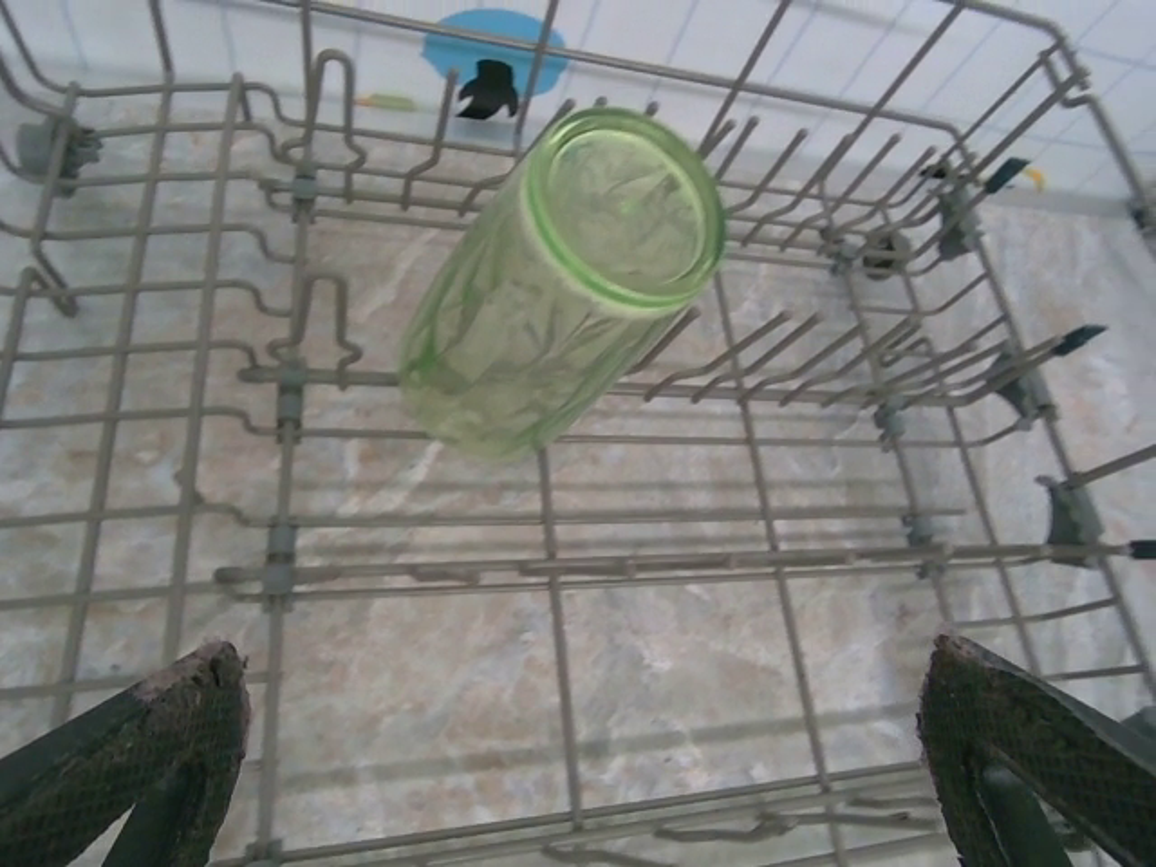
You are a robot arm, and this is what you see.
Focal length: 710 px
Between the translucent green plastic tumbler @ column 596, row 244 and the dish rack @ column 154, row 416, the one closer to the camera is the translucent green plastic tumbler.
The breadth of the translucent green plastic tumbler @ column 596, row 244 is about 0.06 m.
Going straight from the translucent green plastic tumbler @ column 596, row 244 to the dish rack @ column 154, row 416 covers 0.21 m.
